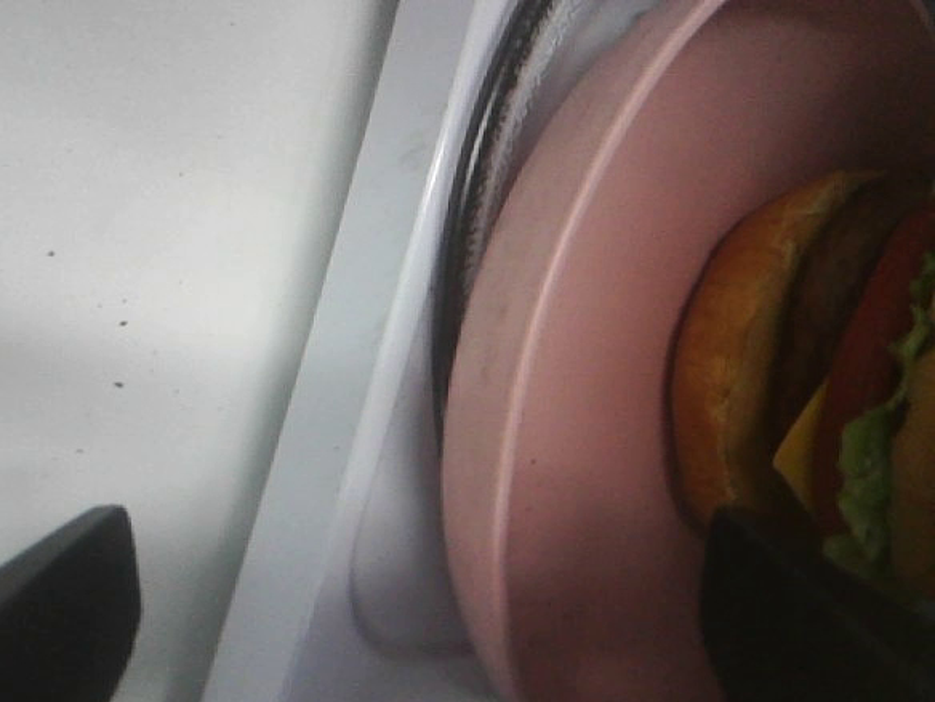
Query: Tell me if the pink plate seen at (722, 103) is further right than the fingers.
[A] No
[B] Yes
Result: B
Query: Operator question: is the burger on the right of the gripper?
[A] No
[B] Yes
Result: B
Query: Give the depth of the burger relative to the camera.
[A] 85.4 cm
[B] 19.3 cm
[C] 52.0 cm
[D] 31.7 cm
Result: B
Query: Determine if the end effector, advanced 20 cm along its pointing direction, would still be short of the pink plate.
[A] No
[B] Yes
Result: A
